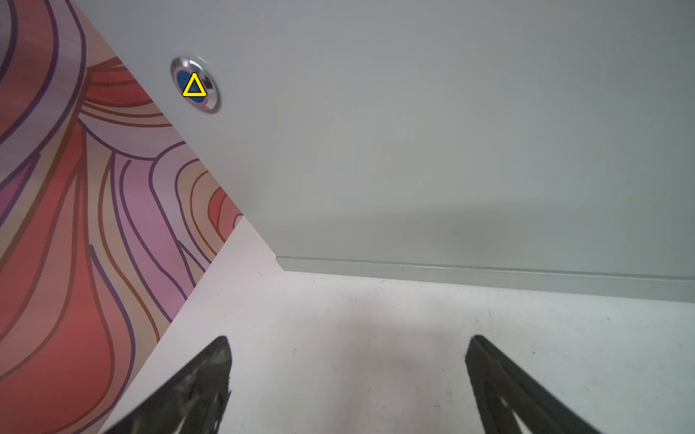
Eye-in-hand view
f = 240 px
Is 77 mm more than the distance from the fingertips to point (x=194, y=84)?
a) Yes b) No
b
